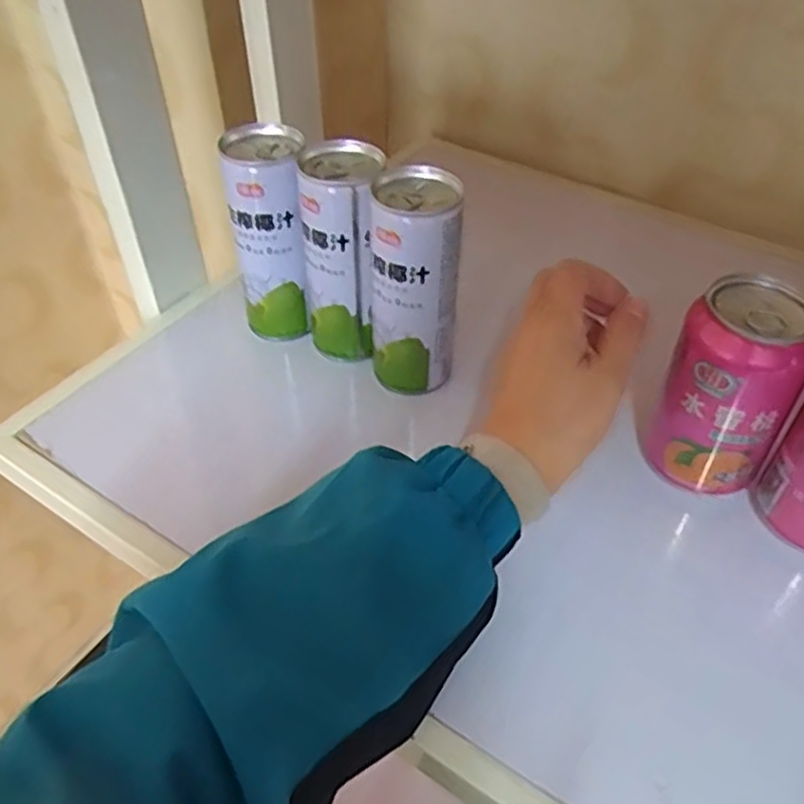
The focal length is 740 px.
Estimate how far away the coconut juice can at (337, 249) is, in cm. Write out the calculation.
Opposite edges: (345, 138), (328, 357)
Physical size ≈ 13.8 cm
Apparent size = √((345 − 328)² + (357 − 138)²) = 220 px
Distance = focal length × physical size ÷ apparent size = 740 × 13.8 ÷ 220 = 46.4 cm
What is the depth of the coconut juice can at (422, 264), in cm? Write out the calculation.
Opposite edges: (417, 164), (417, 394)
Physical size ≈ 13.9 cm
Apparent size = 394 − 164 = 230 px
Distance = focal length × physical size ÷ apparent size = 740 × 13.9 ÷ 230 = 44.7 cm
